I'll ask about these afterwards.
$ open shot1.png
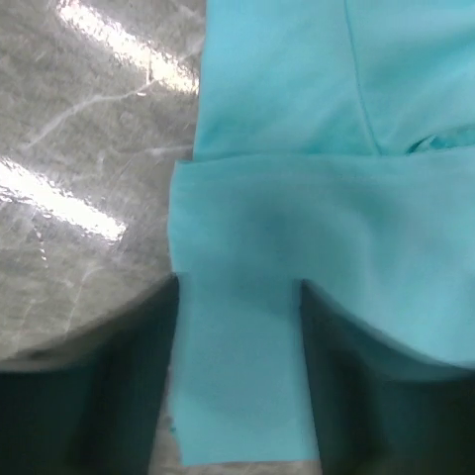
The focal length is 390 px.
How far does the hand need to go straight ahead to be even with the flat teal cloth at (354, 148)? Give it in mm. about 86 millimetres
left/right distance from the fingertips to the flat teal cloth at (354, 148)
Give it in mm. 58 millimetres right
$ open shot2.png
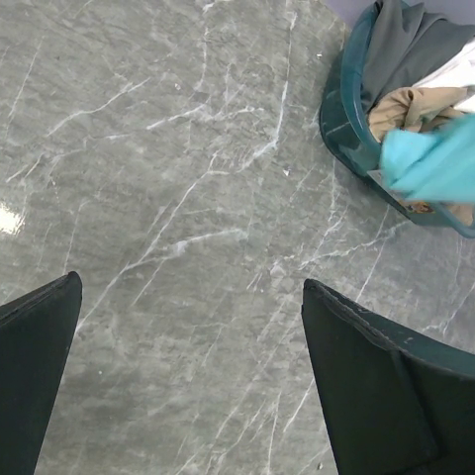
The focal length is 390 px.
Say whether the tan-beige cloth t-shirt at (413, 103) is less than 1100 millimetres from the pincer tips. yes
